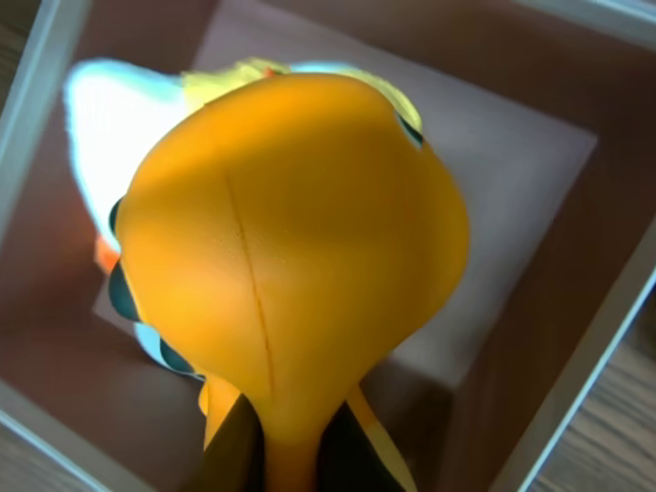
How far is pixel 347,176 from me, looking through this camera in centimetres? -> 7.3
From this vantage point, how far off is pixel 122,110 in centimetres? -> 14.6
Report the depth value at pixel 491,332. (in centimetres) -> 20.6
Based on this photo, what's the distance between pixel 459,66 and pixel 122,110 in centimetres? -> 13.5
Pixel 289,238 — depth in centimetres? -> 7.0
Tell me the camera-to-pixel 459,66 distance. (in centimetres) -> 18.9
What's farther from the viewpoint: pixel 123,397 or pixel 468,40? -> pixel 123,397
